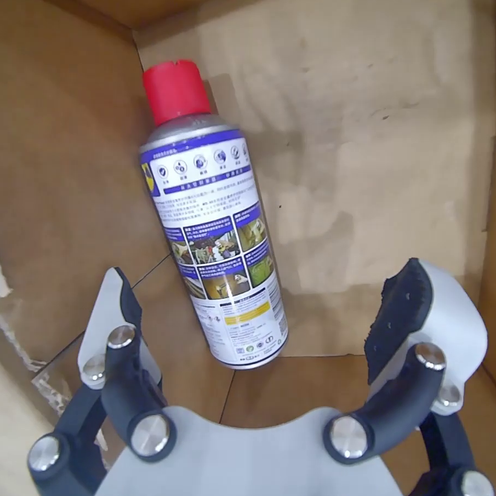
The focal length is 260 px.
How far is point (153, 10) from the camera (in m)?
0.14
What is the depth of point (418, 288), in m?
0.08
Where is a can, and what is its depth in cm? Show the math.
Location: (216, 238)
Opposite edges: (161, 63), (266, 364)
Span in pixels = √((266 - 161)² + (364 - 63)²) = 319 px
True span ≈ 19.6 cm
Distance = focal length × true span / span in pixels = 260 × 19.6 / 319 = 16.0 cm
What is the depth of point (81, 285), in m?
0.11
